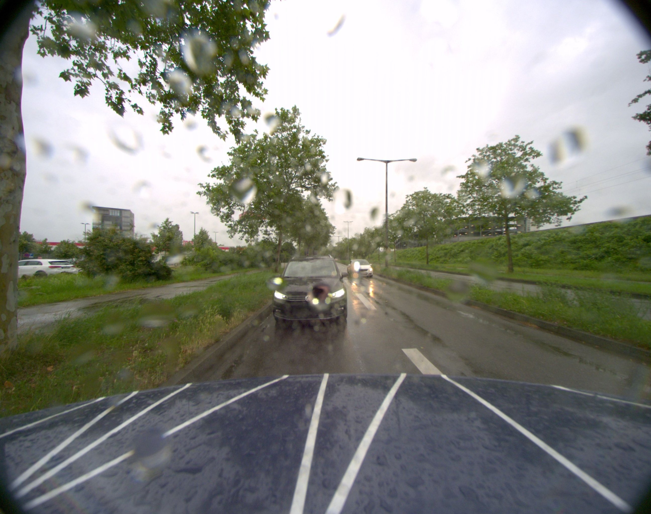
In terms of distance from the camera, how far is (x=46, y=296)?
9.07 metres

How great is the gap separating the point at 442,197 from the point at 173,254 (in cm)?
3593

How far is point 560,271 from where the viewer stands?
21643 millimetres

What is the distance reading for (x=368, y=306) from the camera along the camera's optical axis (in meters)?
7.69

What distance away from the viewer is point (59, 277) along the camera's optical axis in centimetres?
1282

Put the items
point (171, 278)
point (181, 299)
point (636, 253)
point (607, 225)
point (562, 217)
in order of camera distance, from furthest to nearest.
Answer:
point (607, 225)
point (636, 253)
point (562, 217)
point (171, 278)
point (181, 299)

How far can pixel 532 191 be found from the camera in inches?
598

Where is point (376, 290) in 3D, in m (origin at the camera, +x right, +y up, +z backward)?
(2.41, -1.52, -11.17)

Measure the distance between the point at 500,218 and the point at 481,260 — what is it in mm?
20467

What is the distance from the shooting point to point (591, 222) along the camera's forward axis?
3084cm

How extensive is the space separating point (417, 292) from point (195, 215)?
55832mm

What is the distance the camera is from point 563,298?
19.1ft

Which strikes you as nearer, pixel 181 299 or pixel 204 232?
pixel 181 299

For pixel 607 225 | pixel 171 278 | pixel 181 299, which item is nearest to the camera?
pixel 181 299

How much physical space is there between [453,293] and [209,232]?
35619 mm

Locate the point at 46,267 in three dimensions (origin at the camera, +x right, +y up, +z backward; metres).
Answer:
(-18.46, -0.52, -15.03)

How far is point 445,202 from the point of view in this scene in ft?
100

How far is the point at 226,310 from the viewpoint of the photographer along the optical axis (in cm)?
566

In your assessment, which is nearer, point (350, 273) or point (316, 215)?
point (350, 273)

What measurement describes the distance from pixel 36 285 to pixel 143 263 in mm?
4184

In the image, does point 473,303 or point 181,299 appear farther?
point 181,299

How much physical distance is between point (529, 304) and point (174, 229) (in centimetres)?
3181

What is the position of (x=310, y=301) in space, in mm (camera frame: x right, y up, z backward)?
(-358, -890, -4901)
